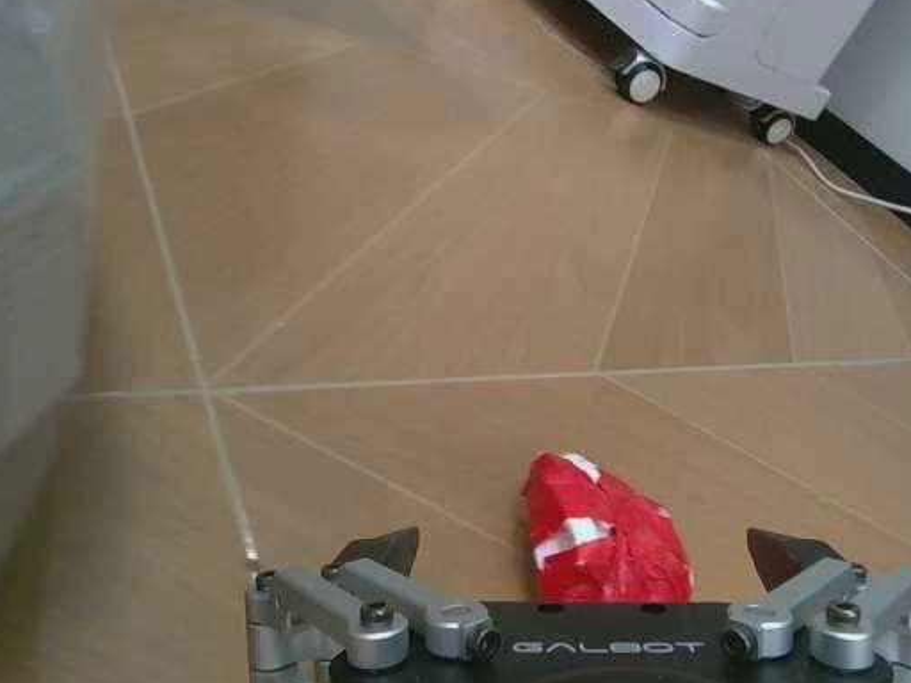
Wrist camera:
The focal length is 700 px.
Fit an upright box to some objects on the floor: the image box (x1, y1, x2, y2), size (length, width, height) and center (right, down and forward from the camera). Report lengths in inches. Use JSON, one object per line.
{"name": "crumpled red wrapper", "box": [523, 454, 694, 603], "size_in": [2.4, 1.9, 1.6], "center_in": [2.0, 3.1, 10.2]}

